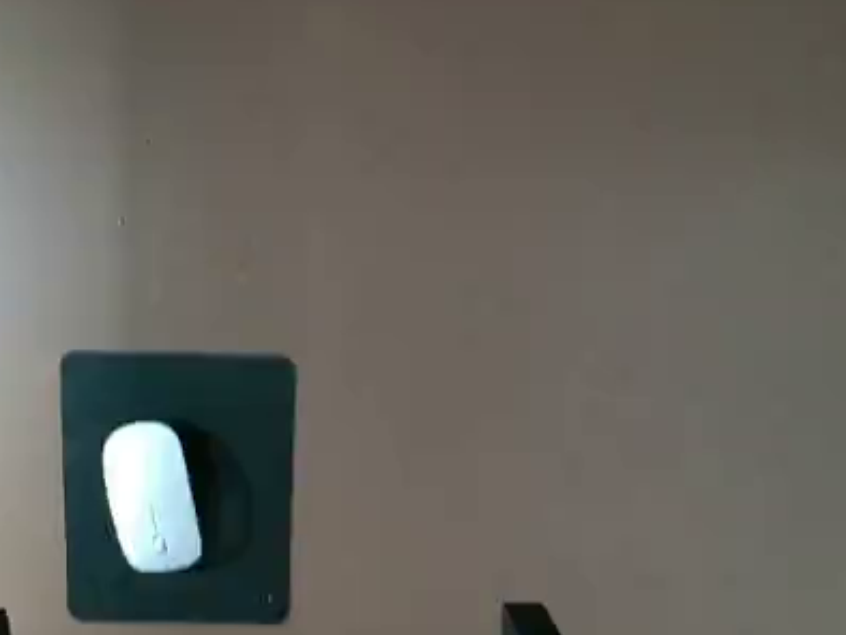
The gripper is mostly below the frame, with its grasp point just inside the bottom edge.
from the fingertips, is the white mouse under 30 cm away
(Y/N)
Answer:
N
